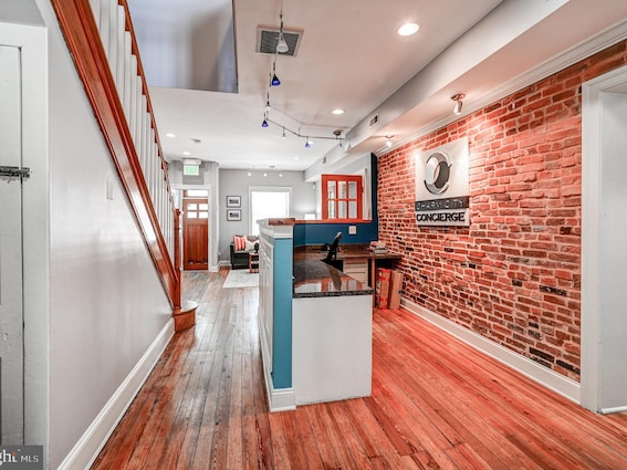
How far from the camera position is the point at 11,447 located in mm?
1277

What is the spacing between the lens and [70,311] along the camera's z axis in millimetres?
1472

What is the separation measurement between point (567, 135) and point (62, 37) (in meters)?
2.94

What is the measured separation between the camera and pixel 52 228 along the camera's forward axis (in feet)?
4.41

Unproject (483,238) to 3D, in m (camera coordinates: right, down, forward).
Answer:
(1.59, 0.03, 2.92)

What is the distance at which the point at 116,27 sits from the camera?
82.0 inches

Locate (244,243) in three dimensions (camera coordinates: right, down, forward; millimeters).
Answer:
(-1685, 220, 7902)

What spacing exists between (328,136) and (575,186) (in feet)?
12.3

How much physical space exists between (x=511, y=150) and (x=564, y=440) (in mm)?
2043

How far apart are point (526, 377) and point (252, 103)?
12.5 ft

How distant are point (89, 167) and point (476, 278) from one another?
3144 mm

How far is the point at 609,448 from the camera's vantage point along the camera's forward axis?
1.65 meters

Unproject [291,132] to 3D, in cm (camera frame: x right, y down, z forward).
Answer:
(-34, -161, 500)

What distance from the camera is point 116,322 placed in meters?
2.00

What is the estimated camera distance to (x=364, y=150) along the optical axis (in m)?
4.99

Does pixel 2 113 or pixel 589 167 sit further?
pixel 589 167

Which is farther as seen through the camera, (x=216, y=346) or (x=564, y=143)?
(x=216, y=346)

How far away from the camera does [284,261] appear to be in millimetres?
2038

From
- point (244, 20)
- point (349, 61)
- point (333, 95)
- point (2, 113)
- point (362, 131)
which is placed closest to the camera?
point (2, 113)

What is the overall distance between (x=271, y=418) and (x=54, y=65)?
6.92ft

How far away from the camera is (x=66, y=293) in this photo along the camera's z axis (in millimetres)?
1446

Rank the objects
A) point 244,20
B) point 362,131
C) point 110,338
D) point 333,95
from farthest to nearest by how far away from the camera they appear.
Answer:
1. point 362,131
2. point 333,95
3. point 244,20
4. point 110,338
